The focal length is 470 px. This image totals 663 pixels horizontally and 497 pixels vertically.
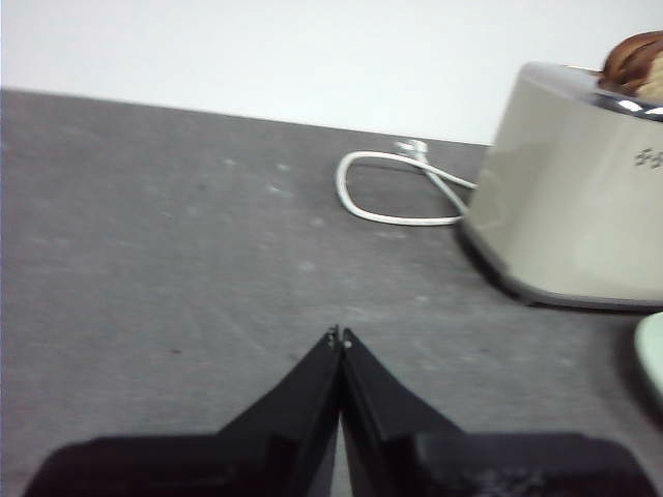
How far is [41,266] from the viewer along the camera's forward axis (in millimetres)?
340

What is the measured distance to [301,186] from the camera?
54.4cm

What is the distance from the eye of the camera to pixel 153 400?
0.862 feet

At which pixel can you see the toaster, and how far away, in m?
[571,202], 0.360 m

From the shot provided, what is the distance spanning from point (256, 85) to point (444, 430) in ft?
2.332

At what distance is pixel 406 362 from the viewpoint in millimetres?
325

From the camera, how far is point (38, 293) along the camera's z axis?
317 millimetres

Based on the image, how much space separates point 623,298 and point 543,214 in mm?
116

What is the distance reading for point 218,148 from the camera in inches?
23.53

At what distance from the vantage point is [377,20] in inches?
27.71

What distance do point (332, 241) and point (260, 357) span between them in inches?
6.72

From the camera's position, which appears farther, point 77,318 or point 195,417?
point 77,318

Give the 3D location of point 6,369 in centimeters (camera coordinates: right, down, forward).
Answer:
(-18.4, 6.7, 26.1)

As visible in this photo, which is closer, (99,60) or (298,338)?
(298,338)

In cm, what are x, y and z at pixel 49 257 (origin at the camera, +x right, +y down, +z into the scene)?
(-21.5, 0.6, 35.1)

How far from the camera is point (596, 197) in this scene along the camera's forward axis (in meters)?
0.352

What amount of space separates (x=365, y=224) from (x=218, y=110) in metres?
0.367

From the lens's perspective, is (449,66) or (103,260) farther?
(449,66)
